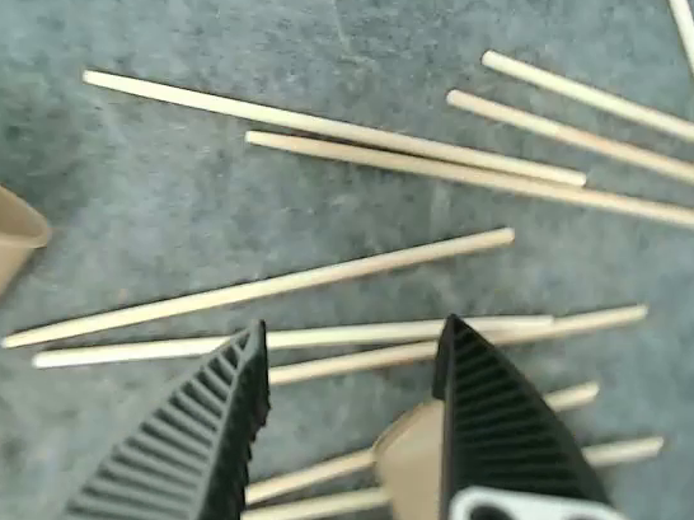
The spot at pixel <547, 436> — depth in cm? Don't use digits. Nine centimetres
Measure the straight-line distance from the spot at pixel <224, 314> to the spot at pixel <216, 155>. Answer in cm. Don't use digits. Six centimetres
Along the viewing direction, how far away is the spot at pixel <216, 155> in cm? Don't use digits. Twenty-two centimetres
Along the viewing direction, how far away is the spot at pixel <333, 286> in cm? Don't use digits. Twenty-two centimetres
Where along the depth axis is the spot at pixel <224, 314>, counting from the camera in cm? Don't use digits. Twenty-two centimetres
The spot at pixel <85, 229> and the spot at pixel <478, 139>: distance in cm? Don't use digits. Sixteen centimetres
